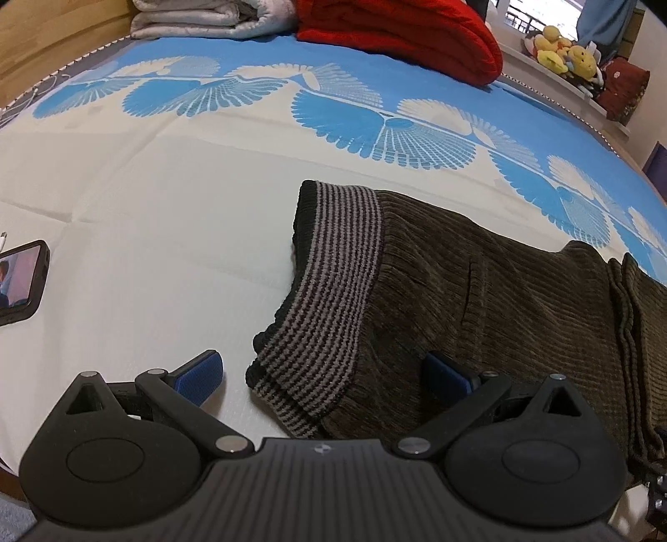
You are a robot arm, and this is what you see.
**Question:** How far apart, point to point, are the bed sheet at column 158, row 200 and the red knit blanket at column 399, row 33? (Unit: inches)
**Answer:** 30.3 inches

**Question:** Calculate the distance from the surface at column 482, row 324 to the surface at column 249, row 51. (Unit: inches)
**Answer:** 28.4 inches

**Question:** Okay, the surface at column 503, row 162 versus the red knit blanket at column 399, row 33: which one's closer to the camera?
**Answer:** the surface at column 503, row 162

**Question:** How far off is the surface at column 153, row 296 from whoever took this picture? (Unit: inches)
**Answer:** 7.4 inches

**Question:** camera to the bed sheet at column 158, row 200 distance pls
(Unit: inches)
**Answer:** 9.5 inches

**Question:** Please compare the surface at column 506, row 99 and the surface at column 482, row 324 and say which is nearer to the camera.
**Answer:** the surface at column 482, row 324

